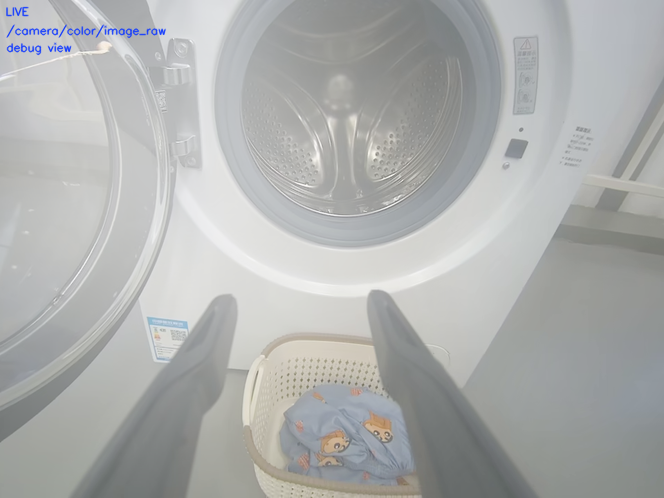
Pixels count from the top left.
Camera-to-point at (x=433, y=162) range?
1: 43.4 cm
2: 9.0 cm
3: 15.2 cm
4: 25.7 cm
1
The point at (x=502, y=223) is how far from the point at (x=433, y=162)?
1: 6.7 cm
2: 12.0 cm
2
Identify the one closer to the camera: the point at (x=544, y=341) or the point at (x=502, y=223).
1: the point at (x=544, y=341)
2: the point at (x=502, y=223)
2
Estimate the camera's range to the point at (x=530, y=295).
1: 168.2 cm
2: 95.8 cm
2
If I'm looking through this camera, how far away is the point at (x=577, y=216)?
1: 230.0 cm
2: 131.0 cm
2
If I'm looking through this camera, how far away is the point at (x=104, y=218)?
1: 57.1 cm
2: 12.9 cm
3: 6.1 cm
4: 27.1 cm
4
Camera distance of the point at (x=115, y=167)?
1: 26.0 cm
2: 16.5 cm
1
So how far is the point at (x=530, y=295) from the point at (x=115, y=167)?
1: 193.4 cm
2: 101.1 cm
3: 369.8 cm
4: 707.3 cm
2
